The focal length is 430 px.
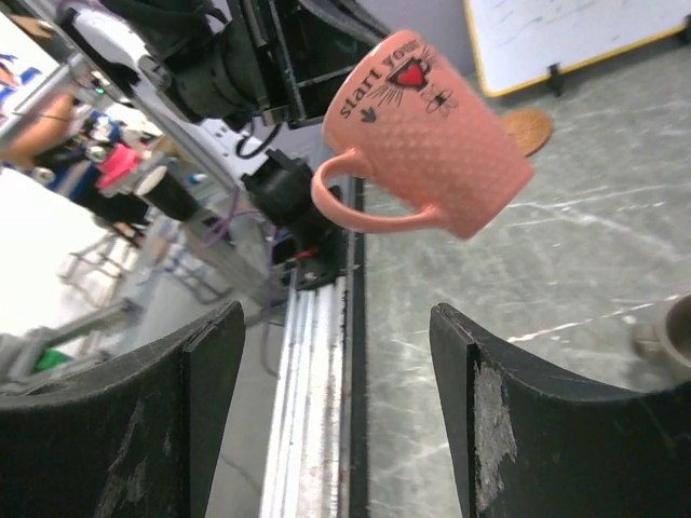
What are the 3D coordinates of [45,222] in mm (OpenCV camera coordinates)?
(-1910, -205, 2605)

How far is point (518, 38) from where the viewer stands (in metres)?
0.583

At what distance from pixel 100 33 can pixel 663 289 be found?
1.939 ft

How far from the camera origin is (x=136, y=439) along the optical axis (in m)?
0.078

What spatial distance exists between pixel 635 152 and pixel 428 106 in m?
0.384

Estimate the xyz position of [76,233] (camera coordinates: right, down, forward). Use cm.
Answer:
(-180.8, -14.5, 273.9)

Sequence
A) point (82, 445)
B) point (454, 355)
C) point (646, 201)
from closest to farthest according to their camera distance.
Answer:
point (82, 445) → point (454, 355) → point (646, 201)

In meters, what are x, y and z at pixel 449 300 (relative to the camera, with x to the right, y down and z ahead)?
(0.105, 0.049, 0.465)

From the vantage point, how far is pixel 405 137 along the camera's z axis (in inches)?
7.28

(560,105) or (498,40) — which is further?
(498,40)

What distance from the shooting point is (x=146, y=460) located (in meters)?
0.081

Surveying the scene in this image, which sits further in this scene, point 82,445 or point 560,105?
point 560,105

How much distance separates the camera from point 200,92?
0.313 meters

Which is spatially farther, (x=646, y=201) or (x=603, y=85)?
(x=603, y=85)

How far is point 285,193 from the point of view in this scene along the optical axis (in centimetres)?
55.3

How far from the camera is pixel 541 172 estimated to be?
50.6 cm

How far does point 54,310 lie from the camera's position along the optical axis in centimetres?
256.2

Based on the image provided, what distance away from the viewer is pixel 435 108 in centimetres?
18.4

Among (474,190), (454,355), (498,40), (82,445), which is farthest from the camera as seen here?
(498,40)

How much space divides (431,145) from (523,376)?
0.126m

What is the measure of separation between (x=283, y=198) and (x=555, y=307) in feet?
1.132

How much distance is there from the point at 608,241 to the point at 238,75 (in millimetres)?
364

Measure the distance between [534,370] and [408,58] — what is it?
148mm
